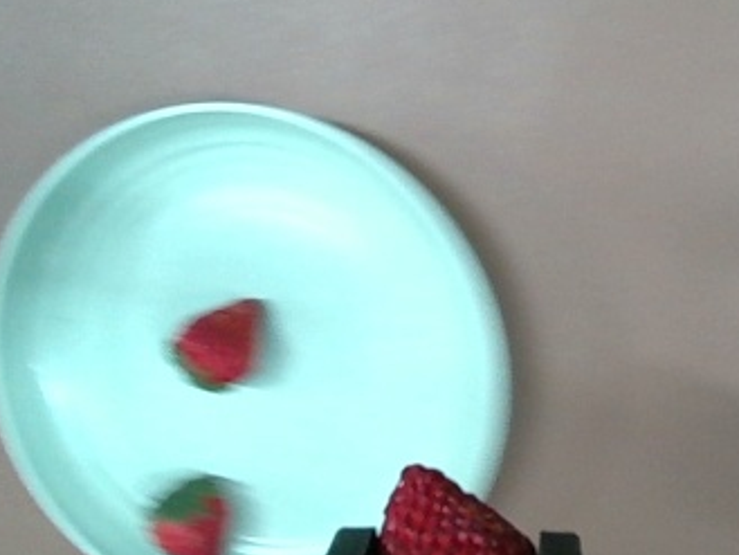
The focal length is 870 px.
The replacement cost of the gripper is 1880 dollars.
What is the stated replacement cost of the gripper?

The stated replacement cost of the gripper is 1880 dollars.

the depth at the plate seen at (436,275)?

315 millimetres

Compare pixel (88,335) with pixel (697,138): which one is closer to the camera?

Pixel (697,138)

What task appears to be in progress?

Moving strawberries with a gripper.

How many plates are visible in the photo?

There is one plate visible.

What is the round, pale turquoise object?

A plate.

